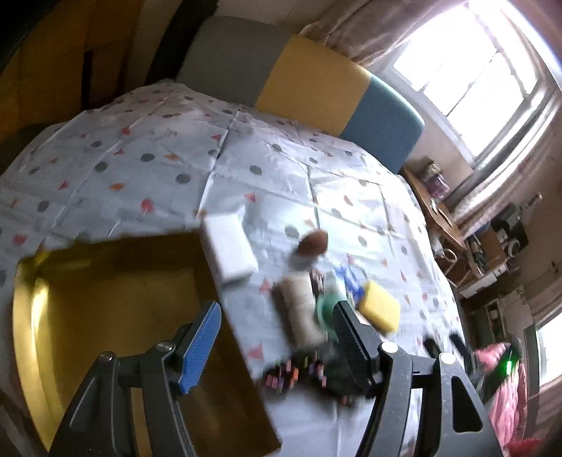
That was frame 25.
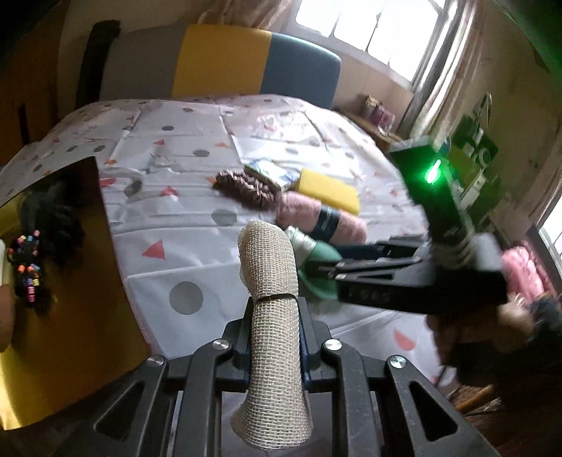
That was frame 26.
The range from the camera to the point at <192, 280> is 188 mm.
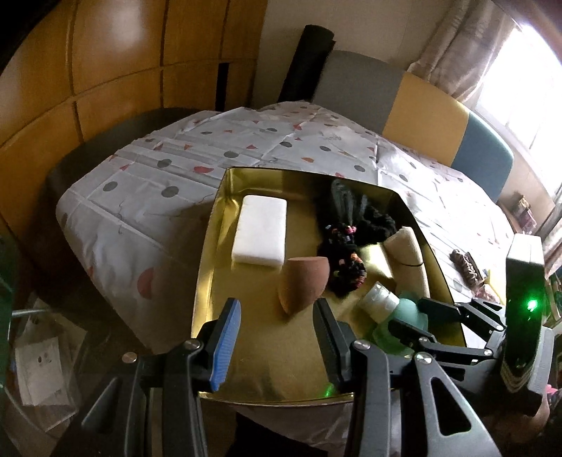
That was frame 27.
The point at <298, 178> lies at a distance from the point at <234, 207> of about 102 mm.
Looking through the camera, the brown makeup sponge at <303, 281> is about 198 mm away.
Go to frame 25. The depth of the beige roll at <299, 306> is 293 mm.
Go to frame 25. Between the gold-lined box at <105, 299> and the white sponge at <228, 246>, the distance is 187 mm.
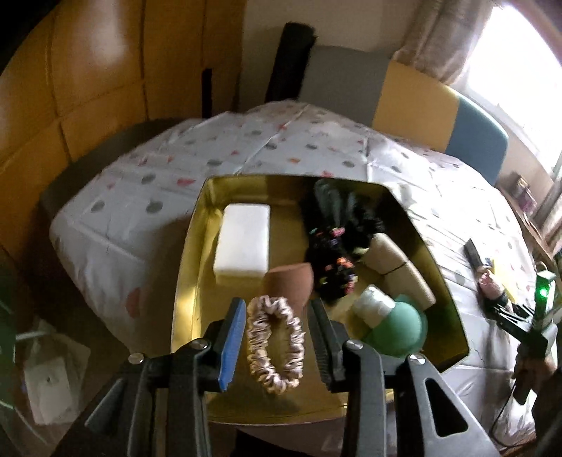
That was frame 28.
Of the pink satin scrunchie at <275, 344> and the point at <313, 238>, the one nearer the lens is the pink satin scrunchie at <275, 344>.
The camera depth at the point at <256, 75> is 1080 mm.
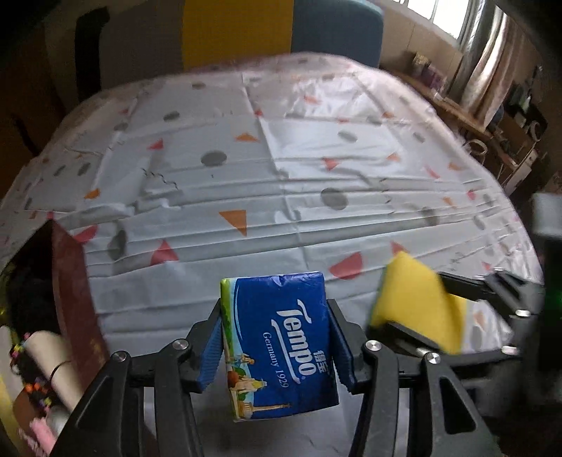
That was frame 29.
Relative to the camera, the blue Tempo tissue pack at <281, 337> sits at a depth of 88 mm.
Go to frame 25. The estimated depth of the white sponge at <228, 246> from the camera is 294 mm.
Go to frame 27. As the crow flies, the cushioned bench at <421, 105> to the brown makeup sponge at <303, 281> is 1044 mm.
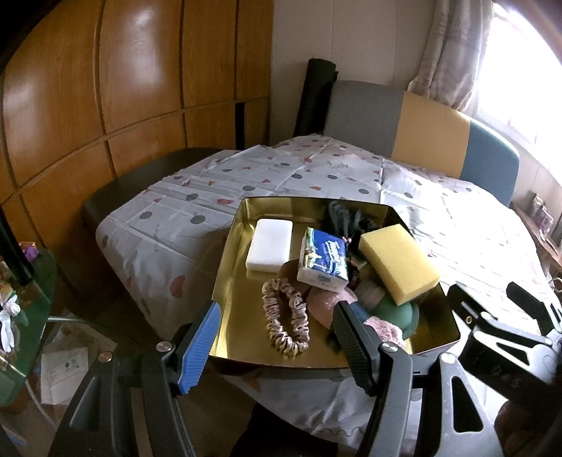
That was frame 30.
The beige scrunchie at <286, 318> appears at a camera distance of 230 mm.
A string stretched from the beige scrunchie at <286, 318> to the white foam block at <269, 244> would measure 120 mm.
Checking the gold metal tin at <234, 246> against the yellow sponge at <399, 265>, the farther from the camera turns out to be the gold metal tin.
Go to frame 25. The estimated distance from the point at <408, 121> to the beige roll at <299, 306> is 995 mm.
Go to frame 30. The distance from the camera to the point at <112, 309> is 644 mm.
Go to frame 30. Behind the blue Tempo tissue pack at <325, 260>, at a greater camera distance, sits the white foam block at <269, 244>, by 87 mm.
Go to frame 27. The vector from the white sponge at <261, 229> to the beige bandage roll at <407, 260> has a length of 182 mm.
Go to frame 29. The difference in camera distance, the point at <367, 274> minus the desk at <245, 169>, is -46 mm.
